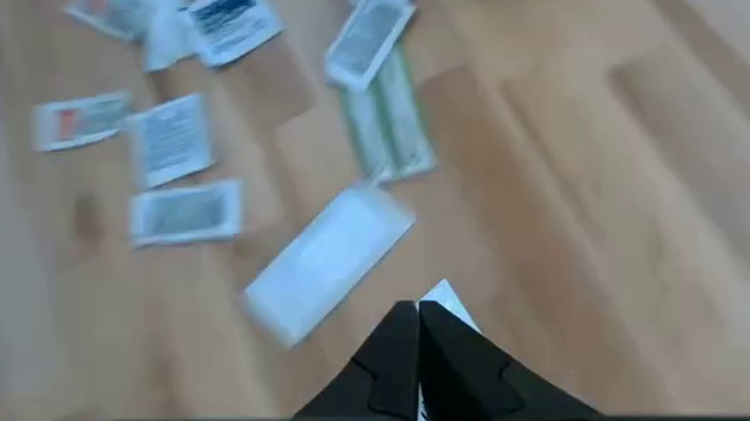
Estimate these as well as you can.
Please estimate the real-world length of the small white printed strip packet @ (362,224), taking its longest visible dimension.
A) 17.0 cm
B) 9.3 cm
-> B)
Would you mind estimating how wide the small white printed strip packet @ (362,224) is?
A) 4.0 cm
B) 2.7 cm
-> A)
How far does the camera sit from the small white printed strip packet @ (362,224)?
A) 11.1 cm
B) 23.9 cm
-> B)
